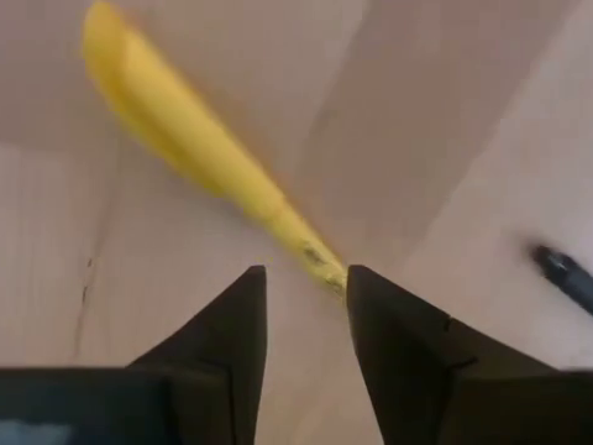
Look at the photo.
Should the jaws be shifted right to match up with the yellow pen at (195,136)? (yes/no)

no

